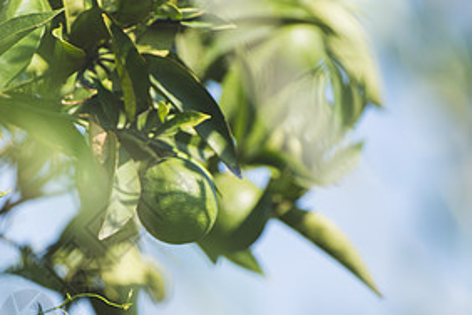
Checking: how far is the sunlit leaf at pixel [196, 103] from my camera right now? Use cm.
71.3
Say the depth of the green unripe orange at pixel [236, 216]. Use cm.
82.2
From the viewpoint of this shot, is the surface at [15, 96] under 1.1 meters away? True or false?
true
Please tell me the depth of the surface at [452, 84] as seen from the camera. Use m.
0.340
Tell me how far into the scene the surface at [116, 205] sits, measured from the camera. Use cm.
69.0
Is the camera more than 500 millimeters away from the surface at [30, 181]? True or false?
true
